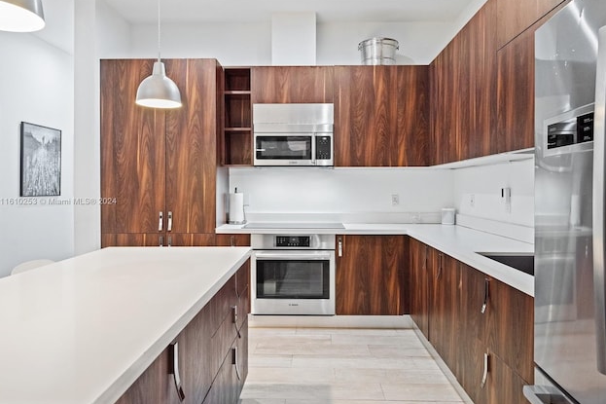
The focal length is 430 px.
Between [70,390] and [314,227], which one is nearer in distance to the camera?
[70,390]

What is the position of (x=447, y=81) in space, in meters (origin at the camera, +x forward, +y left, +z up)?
(3.27, -1.09, 0.91)

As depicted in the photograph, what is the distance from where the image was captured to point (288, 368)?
2.91 m

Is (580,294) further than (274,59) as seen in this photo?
No

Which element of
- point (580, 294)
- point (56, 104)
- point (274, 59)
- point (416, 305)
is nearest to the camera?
point (580, 294)

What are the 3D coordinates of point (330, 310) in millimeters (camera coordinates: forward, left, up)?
(3709, -233, -925)

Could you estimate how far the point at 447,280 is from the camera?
8.65 ft

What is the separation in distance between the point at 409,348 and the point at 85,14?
385cm

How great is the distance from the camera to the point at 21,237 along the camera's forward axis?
4452 mm

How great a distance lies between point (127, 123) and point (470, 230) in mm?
3039

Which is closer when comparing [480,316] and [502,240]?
[480,316]

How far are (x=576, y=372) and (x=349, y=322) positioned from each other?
270 cm

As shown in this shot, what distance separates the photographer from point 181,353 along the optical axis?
1.26 m

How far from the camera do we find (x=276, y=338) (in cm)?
350

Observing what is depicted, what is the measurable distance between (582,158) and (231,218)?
330 cm

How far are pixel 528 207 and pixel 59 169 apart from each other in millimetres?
4909

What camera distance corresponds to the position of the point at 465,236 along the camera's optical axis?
315 cm

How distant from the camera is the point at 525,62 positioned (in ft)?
6.34

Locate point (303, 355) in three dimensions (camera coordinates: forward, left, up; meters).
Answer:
(3.13, -0.01, -1.11)

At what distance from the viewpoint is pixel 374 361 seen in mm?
3015

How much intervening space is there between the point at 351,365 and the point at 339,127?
204cm

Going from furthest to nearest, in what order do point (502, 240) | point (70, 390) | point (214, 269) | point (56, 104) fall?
point (56, 104) → point (502, 240) → point (214, 269) → point (70, 390)

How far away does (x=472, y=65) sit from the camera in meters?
2.68
